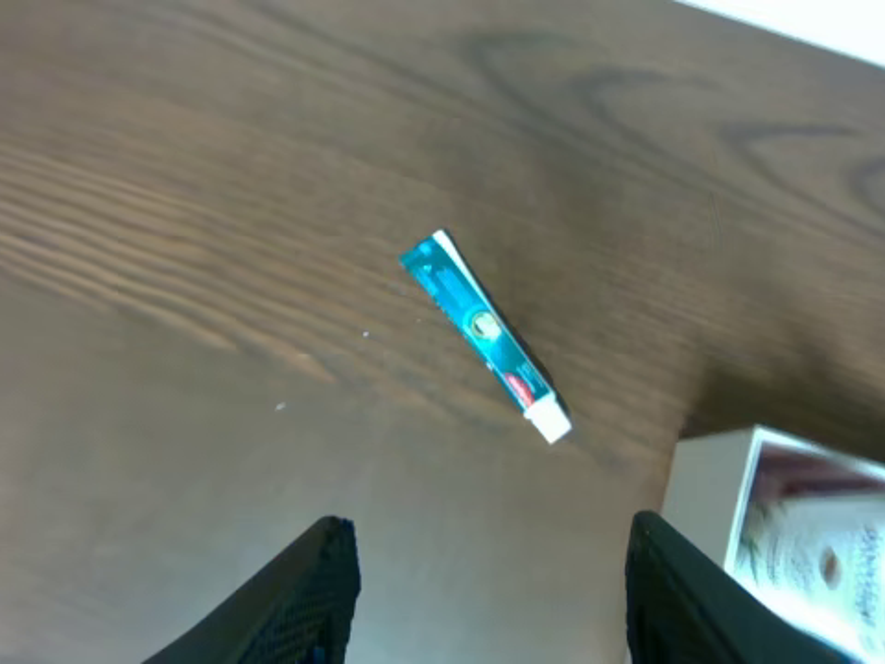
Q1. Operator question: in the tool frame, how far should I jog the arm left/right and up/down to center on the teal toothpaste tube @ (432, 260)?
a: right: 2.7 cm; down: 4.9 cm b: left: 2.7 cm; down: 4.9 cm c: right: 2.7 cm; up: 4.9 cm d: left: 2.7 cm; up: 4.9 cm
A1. b: left: 2.7 cm; down: 4.9 cm

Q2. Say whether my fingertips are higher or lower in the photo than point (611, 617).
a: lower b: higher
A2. b: higher

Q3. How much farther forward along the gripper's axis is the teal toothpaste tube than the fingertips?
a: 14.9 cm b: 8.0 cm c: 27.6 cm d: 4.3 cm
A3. c: 27.6 cm

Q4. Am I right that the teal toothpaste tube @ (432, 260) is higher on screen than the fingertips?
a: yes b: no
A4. a: yes

